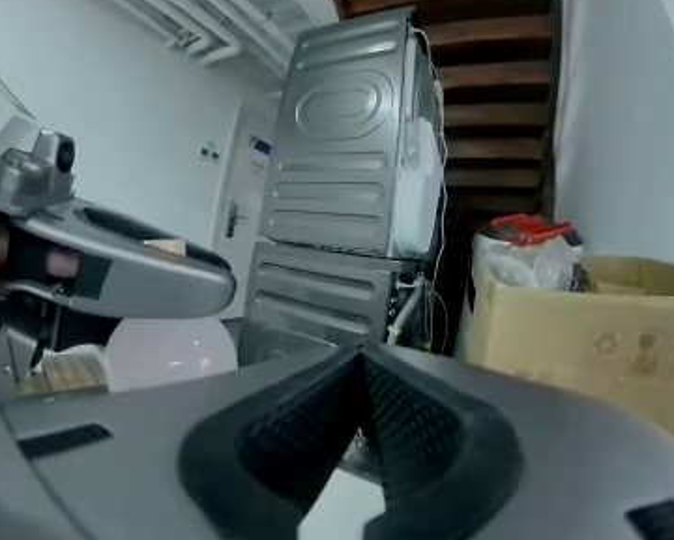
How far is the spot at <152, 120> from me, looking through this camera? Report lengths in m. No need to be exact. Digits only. 1.7
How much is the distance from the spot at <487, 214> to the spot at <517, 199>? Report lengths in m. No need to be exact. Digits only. 0.3
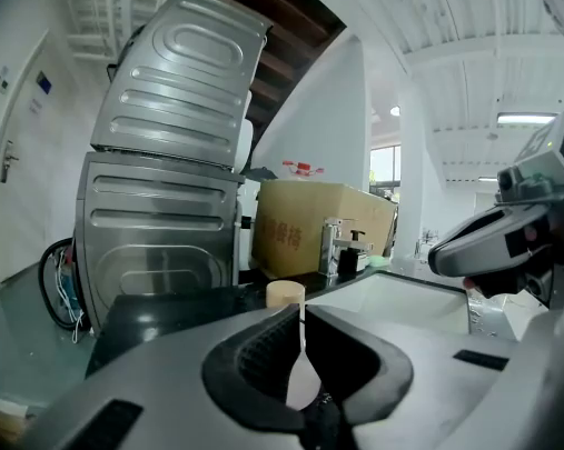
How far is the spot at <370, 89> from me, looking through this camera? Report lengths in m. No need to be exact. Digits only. 1.0
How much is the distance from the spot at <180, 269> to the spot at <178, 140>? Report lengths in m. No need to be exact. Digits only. 0.4
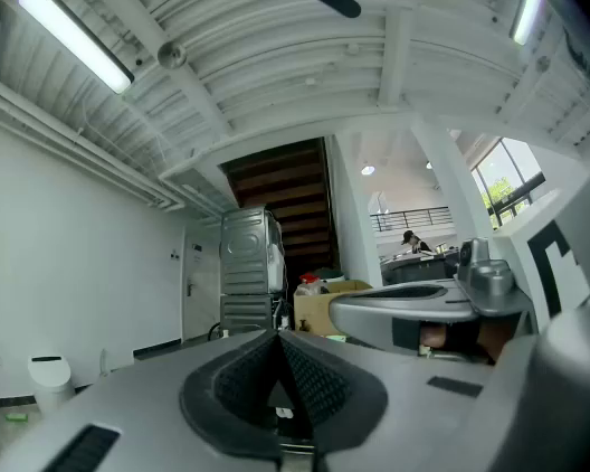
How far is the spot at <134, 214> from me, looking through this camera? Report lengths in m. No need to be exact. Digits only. 1.8
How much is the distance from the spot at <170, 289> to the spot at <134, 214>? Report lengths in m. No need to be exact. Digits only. 1.3
